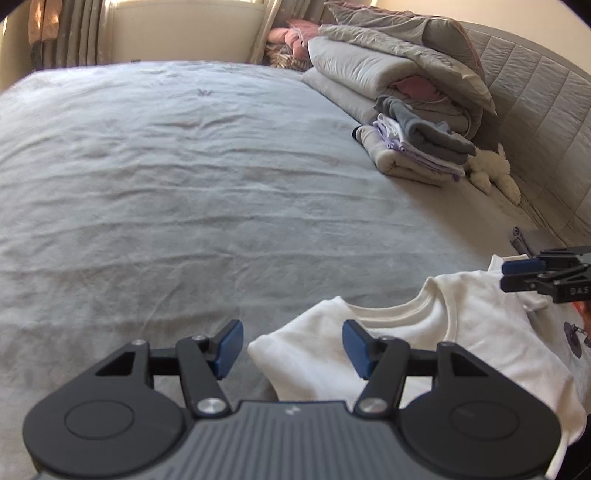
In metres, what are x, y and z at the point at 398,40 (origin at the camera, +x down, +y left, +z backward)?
(-0.702, -0.338, -0.625)

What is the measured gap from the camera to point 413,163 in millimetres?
474

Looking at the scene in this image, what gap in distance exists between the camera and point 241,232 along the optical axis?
27.9cm

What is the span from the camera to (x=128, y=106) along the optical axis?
0.483m

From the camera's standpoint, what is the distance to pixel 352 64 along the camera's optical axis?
0.703 m

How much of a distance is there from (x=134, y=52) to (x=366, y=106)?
2.086 meters

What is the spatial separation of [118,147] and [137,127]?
8.9 centimetres

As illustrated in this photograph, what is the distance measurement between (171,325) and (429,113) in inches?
34.73

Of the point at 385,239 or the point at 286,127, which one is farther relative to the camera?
the point at 286,127

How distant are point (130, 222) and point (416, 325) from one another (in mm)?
298

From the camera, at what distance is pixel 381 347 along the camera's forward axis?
0.102 meters

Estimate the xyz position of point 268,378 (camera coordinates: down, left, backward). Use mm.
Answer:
(76, 15, -166)

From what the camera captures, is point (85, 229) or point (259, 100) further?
point (259, 100)

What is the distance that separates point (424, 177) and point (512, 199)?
0.417 metres

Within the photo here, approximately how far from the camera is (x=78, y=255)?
0.669 feet

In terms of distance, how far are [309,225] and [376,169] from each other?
271mm

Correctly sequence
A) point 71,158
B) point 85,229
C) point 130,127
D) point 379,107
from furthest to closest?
1. point 379,107
2. point 130,127
3. point 71,158
4. point 85,229

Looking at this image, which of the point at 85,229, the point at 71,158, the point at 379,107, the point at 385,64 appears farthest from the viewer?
the point at 385,64

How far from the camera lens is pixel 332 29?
0.796 metres

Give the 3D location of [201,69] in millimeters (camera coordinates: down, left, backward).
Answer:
(-777, 369, -885)

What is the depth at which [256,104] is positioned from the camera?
622 millimetres

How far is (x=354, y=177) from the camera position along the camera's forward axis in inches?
17.38

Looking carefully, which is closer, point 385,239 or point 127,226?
point 127,226
